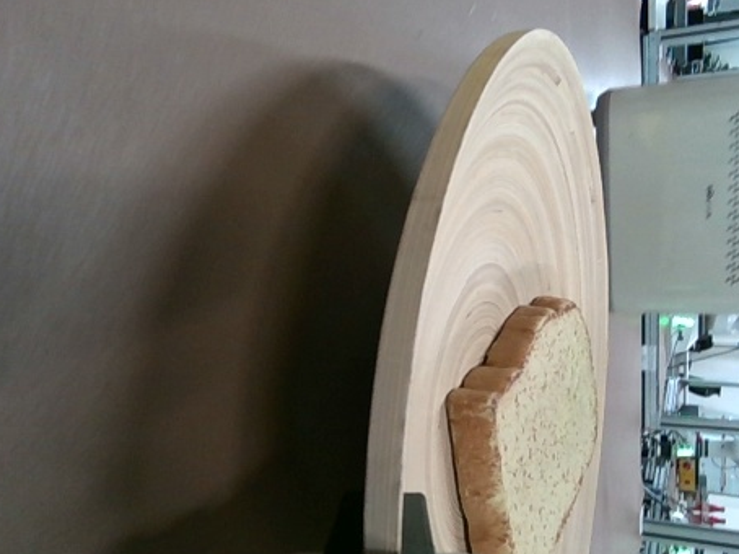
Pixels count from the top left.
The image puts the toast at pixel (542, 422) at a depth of 10.7 in.
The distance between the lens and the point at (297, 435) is 7.4 in.
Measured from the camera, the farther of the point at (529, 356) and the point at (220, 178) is the point at (529, 356).
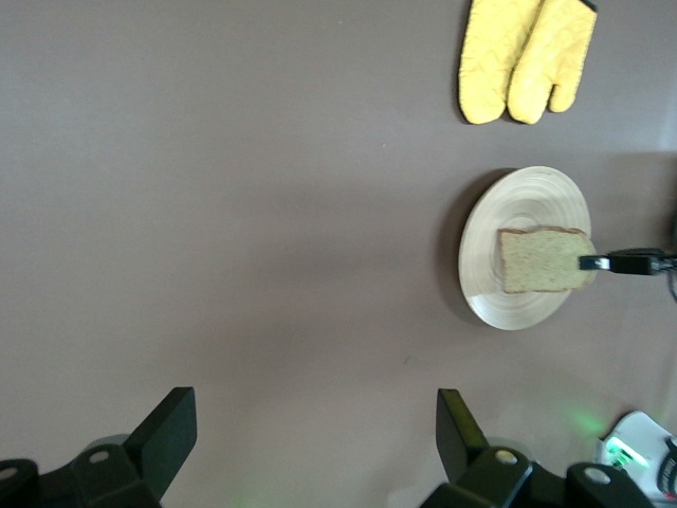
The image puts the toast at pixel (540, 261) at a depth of 29.7 in.
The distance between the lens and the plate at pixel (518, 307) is 30.3 in.
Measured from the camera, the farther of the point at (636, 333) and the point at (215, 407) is the point at (636, 333).
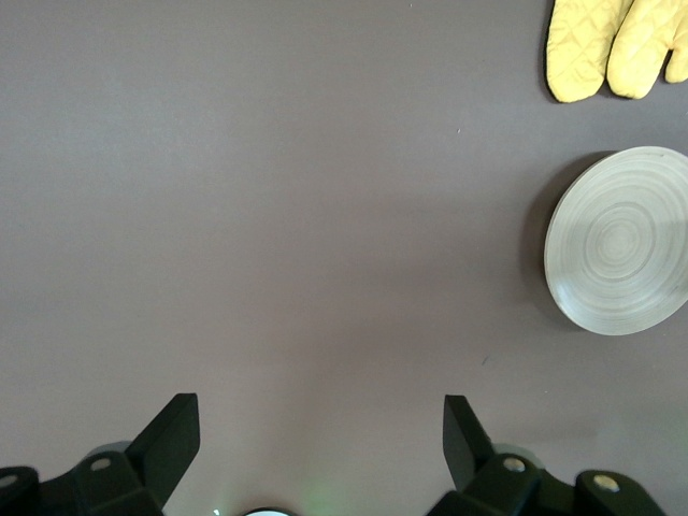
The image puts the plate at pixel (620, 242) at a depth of 25.9 in.
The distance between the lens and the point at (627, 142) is 25.7 in.
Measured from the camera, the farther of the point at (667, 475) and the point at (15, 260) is the point at (667, 475).
